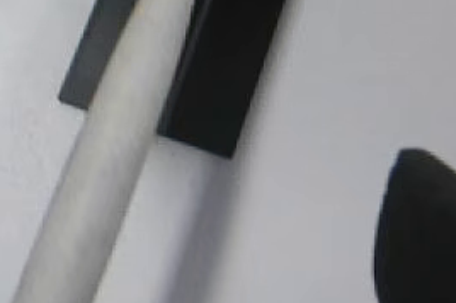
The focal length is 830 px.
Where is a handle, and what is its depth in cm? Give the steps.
Pixel: (116, 130)
Opposite edges: (78, 131), (144, 157)
Apparent size = √((144 - 78)² + (157 - 131)²) = 71 px
Physical size ≈ 1.8 cm
Distance = focal length × physical size / apparent size = 830 × 1.8 / 71 = 21.0 cm
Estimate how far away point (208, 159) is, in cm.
34.8
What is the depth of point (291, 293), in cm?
33.6
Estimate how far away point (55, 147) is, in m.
0.349
